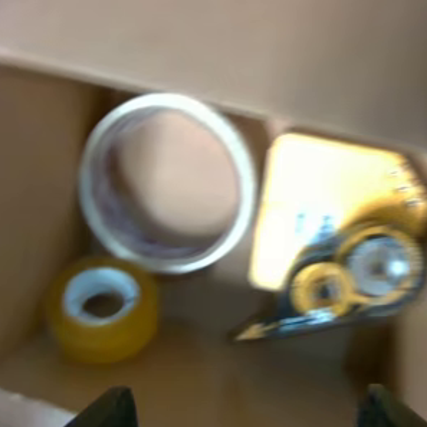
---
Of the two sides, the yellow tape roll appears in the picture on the left.
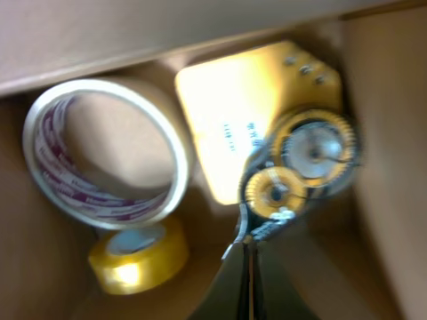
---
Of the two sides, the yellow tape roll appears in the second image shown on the left.
